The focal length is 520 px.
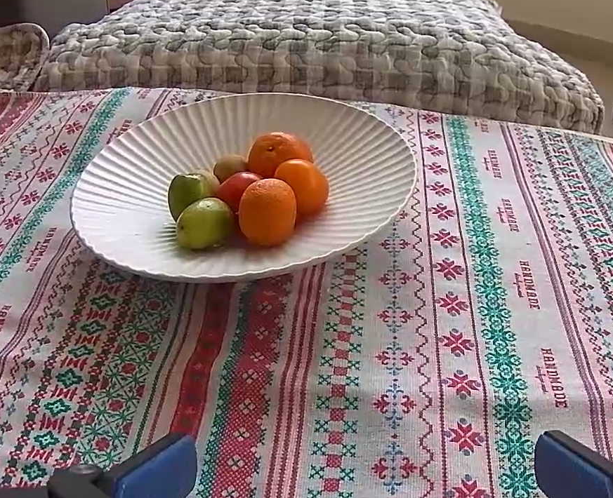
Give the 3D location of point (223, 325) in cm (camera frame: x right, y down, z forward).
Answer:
(-4.3, 3.9, 26.7)

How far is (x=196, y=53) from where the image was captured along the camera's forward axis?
0.48 m

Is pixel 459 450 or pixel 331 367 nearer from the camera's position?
pixel 459 450

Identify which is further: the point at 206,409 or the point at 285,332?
the point at 285,332

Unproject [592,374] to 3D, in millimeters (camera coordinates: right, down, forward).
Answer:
(145, 62, 231)

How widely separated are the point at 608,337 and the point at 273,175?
22.0 cm

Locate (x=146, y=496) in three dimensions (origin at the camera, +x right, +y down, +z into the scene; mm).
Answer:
(-34, 49, 95)

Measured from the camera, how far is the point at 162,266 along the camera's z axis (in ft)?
0.83

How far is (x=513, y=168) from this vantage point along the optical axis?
39.3 centimetres

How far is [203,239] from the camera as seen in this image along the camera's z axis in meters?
0.28

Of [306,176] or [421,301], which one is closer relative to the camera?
[421,301]

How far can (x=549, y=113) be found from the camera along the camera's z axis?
0.47 meters

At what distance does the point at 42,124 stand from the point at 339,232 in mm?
320

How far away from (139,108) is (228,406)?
31.2 centimetres

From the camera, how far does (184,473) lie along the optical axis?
0.11 metres

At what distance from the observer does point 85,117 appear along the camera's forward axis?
0.43 metres

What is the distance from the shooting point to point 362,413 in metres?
0.22

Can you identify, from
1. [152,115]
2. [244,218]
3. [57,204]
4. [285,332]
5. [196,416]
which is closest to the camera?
[196,416]

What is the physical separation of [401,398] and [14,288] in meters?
0.24

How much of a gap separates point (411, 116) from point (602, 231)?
0.19 metres

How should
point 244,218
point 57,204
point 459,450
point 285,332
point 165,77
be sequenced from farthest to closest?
point 165,77 > point 57,204 > point 244,218 > point 285,332 > point 459,450

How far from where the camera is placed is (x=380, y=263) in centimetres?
30.3

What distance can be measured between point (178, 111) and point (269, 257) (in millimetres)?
178
